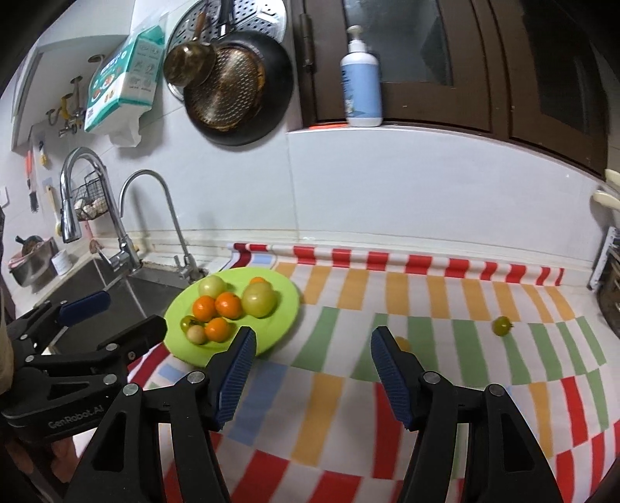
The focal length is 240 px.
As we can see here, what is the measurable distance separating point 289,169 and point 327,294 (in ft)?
0.741

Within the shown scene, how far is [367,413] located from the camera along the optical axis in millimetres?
208

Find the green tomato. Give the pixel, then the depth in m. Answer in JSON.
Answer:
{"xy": [502, 326], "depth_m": 0.250}

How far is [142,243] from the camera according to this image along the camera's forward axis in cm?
61.5

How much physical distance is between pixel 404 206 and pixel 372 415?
1.043 feet

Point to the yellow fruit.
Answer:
[402,342]

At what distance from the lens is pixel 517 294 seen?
317mm

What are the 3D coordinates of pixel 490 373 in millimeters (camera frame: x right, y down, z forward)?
(220, 133, 213)

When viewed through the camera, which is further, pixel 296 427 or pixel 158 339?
pixel 296 427

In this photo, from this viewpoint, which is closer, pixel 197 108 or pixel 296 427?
pixel 296 427

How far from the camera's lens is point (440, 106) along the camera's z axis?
0.312 metres

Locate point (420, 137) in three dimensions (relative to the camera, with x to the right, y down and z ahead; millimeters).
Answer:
(165, -199, 303)

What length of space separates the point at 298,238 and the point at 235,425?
0.350m

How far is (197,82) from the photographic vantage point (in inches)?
10.95

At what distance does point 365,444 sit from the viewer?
0.178 meters

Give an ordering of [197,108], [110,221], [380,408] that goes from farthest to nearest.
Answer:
[110,221] → [197,108] → [380,408]

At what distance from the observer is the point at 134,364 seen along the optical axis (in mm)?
263

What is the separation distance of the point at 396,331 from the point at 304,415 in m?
0.164

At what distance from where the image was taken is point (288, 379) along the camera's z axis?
253mm
